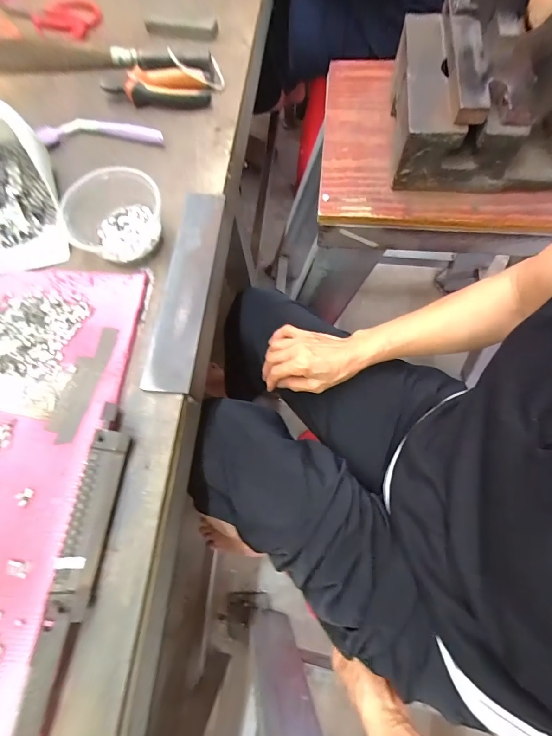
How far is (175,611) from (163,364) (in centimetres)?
89.4

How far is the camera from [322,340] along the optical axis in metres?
0.450

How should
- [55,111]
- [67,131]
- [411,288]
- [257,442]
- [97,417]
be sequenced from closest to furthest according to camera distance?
1. [97,417]
2. [257,442]
3. [67,131]
4. [55,111]
5. [411,288]

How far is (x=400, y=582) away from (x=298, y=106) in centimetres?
153.7

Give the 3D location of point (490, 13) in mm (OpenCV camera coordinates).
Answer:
(214, -353, 336)

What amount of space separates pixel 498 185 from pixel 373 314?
76.9 centimetres

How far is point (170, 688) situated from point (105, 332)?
0.907 meters

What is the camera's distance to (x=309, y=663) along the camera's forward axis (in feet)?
2.315

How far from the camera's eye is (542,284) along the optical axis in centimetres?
33.7

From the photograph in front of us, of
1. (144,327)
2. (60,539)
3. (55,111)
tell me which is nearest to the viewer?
(60,539)

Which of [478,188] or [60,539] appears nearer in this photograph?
[60,539]

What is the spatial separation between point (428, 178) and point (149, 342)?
15.47 inches

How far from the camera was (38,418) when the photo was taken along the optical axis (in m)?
0.332

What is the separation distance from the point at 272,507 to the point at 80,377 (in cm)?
24.6

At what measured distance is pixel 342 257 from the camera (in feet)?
1.706

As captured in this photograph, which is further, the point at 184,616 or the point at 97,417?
the point at 184,616

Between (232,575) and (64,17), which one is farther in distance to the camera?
(232,575)

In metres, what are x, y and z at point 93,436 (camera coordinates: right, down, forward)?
(-0.172, 0.064, 0.317)

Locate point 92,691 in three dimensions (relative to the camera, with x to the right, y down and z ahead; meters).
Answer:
(-0.148, 0.262, 0.273)

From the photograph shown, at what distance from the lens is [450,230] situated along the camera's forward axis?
0.447 m

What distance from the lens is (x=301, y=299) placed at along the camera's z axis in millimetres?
612

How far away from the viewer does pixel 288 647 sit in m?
0.758

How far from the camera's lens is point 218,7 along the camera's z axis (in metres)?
0.509
